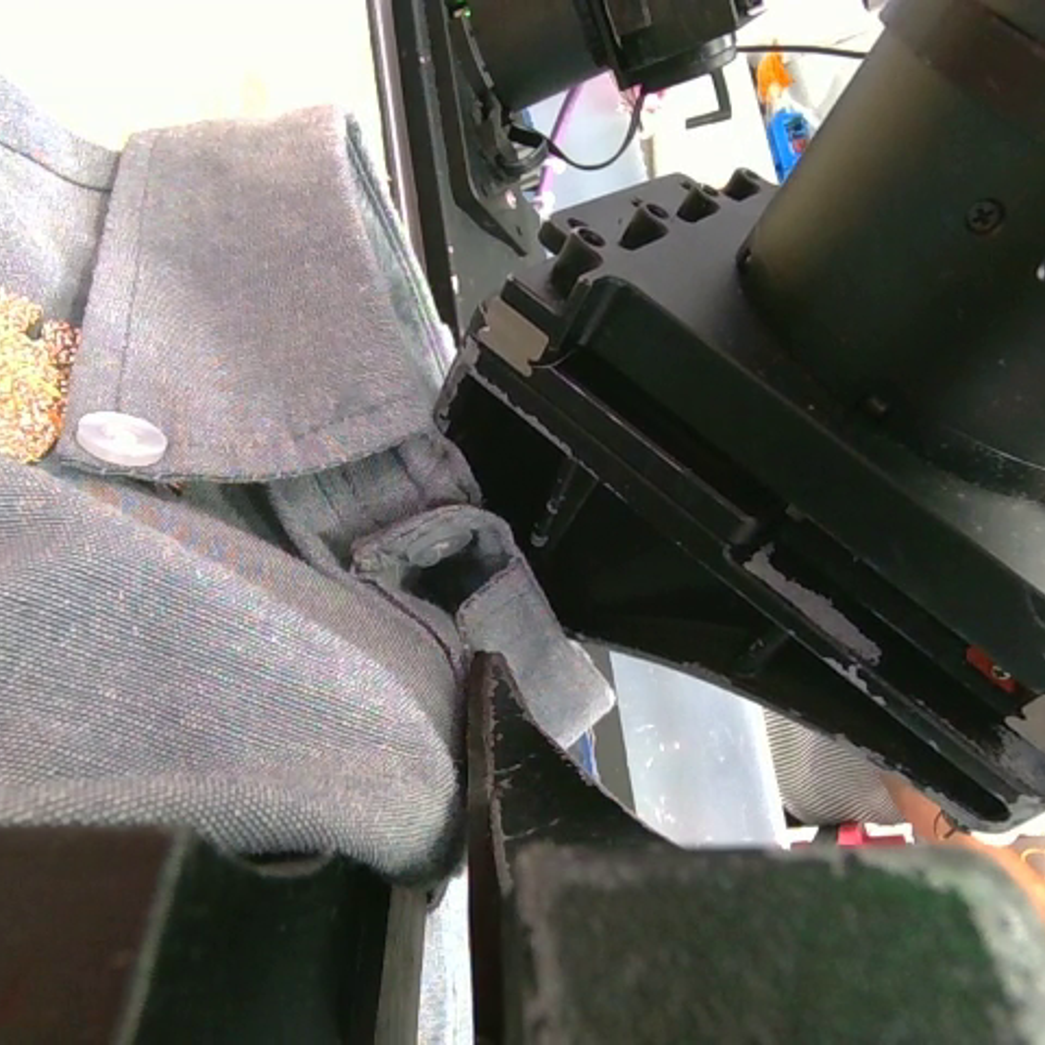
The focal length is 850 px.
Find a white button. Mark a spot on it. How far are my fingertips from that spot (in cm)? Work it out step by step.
Where the fingertips would meet: at (454, 670), depth ≈ 14.8 cm
White button: at (112, 436), depth ≈ 13.8 cm
Ahead = object depth − fingertip depth = 13.8 − 14.8 = -1.0 cm
Right of the fingertips ≈ -5.5 cm
Down from the fingertips ≈ -4.0 cm
Distance = √(ahead² + right² + down²) = √((-1.0)² + (-5.5)² + (-4.0)²) = 6.9 cm
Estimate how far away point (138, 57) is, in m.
0.203
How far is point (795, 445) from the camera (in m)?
0.105
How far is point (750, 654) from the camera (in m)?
0.129
